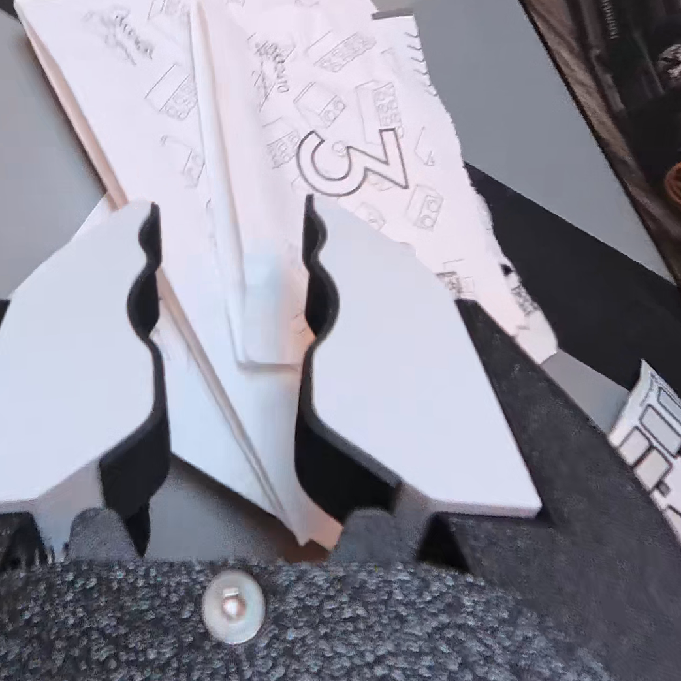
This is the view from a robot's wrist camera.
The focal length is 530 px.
I'd like to know the distance between the spot at (344, 158) and the spot at (607, 567). [centimetres] Round it.
14 centimeters.
I'd like the distance from the camera to the spot at (316, 558). [centimetres] Round it.
18 centimeters.
Measure the straight-line distance from the spot at (0, 558) to the spot at (458, 123). [centimetres] Round it.
21 centimeters.
